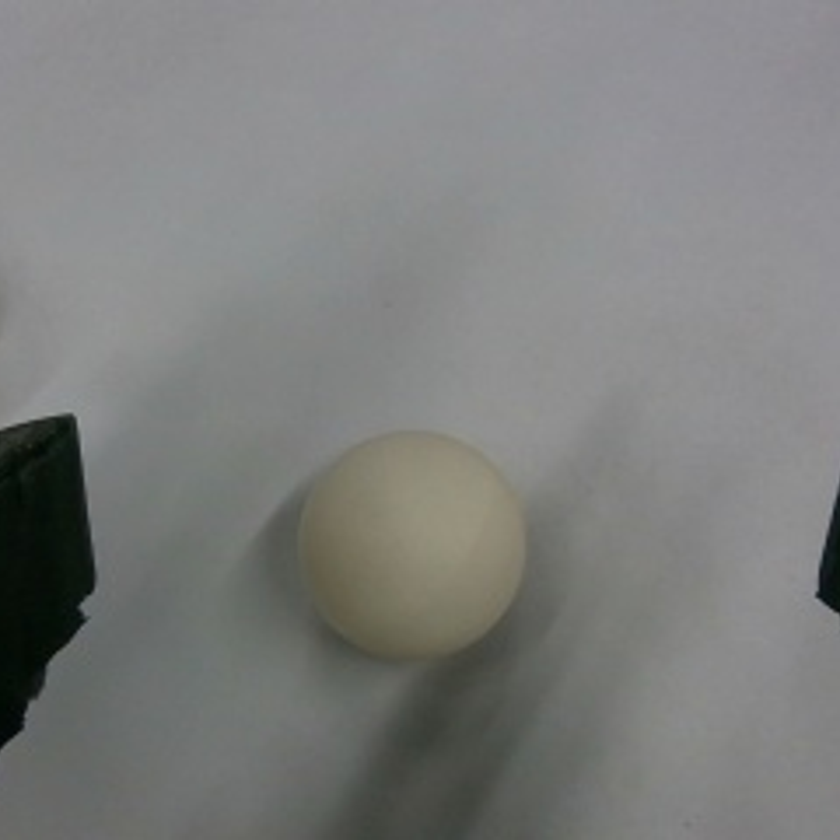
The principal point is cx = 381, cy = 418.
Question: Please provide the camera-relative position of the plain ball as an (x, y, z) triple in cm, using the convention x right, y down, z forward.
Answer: (0.4, 1.9, 11.8)

